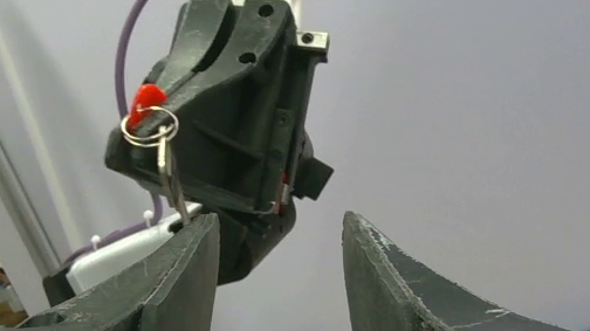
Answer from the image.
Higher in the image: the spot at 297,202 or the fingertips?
The spot at 297,202 is higher in the image.

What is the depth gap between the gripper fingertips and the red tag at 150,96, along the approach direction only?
5.6 cm in the pointing direction.

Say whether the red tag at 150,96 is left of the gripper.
yes

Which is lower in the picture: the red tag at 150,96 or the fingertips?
In the picture, the fingertips appear lower than the red tag at 150,96.

